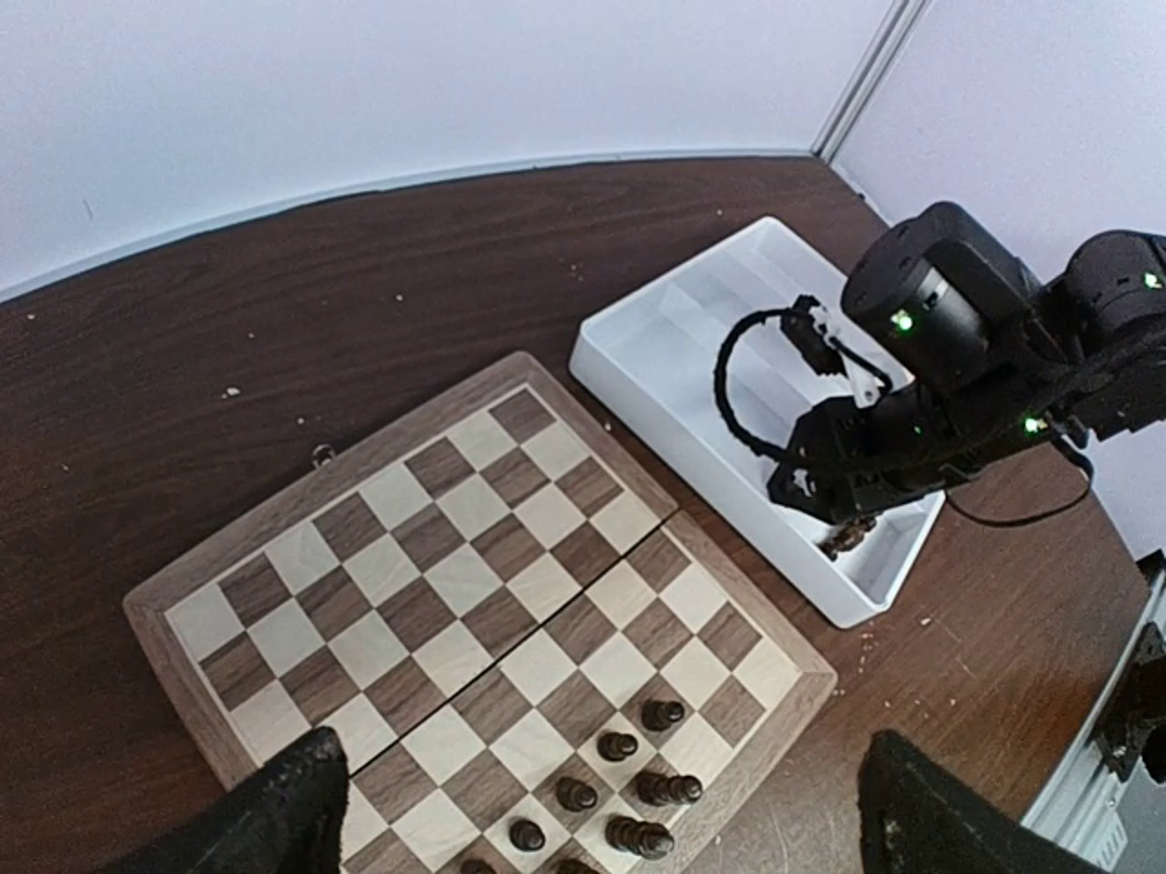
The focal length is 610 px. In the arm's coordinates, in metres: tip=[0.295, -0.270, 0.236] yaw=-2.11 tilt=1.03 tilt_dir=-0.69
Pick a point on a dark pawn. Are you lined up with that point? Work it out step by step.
Dark pawn: pixel (645, 838)
Going straight down, the gripper lands at: (497, 797)
Error right in the image ≈ 0.058 m
Error up in the image ≈ -0.017 m
Image right, in the arm's axes = (cos(yaw), sin(yaw)) = (cos(-2.11), sin(-2.11)) = (-0.513, -0.858)
Image up, in the arm's axes = (-sin(yaw), cos(yaw)) = (0.858, -0.513)
Move = error right × image right + error up × image up = 0.058 × (-0.513, -0.858) + (-0.017) × (0.858, -0.513) = (-0.044, -0.041) m
New position = tip + move = (0.295, -0.270) + (-0.044, -0.041) = (0.251, -0.311) m
Length of the move = √((-0.044)² + (-0.041)²) = 0.060 m
Lined up (within 0.02 m)? 0.060 ≥ 0.02, so no
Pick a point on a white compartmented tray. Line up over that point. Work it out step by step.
White compartmented tray: pixel (645, 354)
Going straight down, the gripper lands at: (497, 797)
Error right in the image ≈ 0.083 m
Error up in the image ≈ 0.303 m
Image right, in the arm's axes = (cos(yaw), sin(yaw)) = (cos(-2.11), sin(-2.11)) = (-0.513, -0.858)
Image up, in the arm's axes = (-sin(yaw), cos(yaw)) = (0.858, -0.513)
Move = error right × image right + error up × image up = 0.083 × (-0.513, -0.858) + 0.303 × (0.858, -0.513) = (0.217, -0.227) m
New position = tip + move = (0.295, -0.270) + (0.217, -0.227) = (0.512, -0.497) m
Length of the move = √(0.217² + (-0.227)²) = 0.314 m
Lined up already (within 0.02 m)? 0.314 ≥ 0.02, so no
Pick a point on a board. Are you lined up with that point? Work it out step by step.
Board: pixel (443, 559)
Going straight down, the gripper lands at: (497, 797)
Error right in the image ≈ -0.037 m
Error up in the image ≈ 0.118 m
Image right, in the arm's axes = (cos(yaw), sin(yaw)) = (cos(-2.11), sin(-2.11)) = (-0.513, -0.858)
Image up, in the arm's axes = (-sin(yaw), cos(yaw)) = (0.858, -0.513)
Move = error right × image right + error up × image up = -0.037 × (-0.513, -0.858) + 0.118 × (0.858, -0.513) = (0.120, -0.029) m
New position = tip + move = (0.295, -0.270) + (0.120, -0.029) = (0.415, -0.299) m
Length of the move = √(0.120² + (-0.029)²) = 0.123 m
Lined up (within 0.02 m)? 0.123 ≥ 0.02, so no
